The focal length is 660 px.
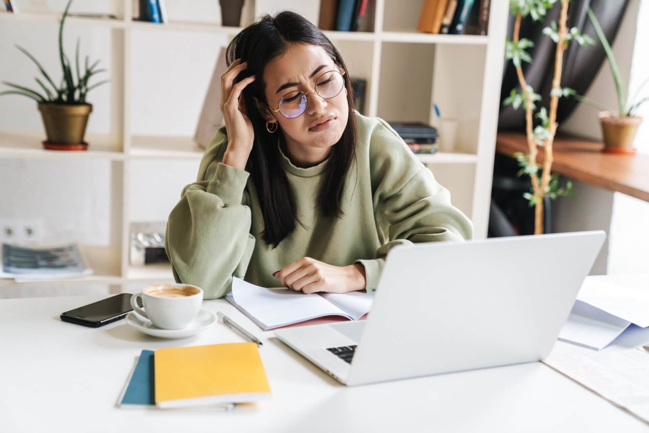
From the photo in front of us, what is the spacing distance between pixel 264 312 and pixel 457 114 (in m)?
1.78

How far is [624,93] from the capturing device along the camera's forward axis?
9.09 ft

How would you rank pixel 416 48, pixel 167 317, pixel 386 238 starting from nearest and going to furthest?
pixel 167 317, pixel 386 238, pixel 416 48

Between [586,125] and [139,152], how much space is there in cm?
206

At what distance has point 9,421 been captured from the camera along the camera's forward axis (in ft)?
2.35

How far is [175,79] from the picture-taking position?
279cm

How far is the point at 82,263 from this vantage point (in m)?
2.36

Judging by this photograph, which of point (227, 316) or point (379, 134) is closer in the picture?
point (227, 316)

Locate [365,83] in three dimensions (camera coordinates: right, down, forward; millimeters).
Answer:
(152, -487, 2426)

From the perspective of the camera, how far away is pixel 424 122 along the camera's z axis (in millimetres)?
2988

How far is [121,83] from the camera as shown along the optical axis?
221 centimetres

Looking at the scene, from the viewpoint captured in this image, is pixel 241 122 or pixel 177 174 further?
pixel 177 174

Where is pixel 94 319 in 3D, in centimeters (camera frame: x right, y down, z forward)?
(-35, 16, 101)

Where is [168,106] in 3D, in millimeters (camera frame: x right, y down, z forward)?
(-663, -467, 2816)

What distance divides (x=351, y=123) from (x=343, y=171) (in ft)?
0.36

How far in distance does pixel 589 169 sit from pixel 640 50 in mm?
725

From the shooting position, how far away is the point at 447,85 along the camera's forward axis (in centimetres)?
269

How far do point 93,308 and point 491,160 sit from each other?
6.00 feet

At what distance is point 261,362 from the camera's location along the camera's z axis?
0.88 m

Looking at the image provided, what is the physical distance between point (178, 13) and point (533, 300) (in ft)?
7.35

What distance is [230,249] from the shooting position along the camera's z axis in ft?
4.31

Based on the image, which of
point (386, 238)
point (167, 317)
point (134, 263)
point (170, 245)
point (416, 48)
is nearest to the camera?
point (167, 317)

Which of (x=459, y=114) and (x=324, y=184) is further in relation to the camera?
(x=459, y=114)
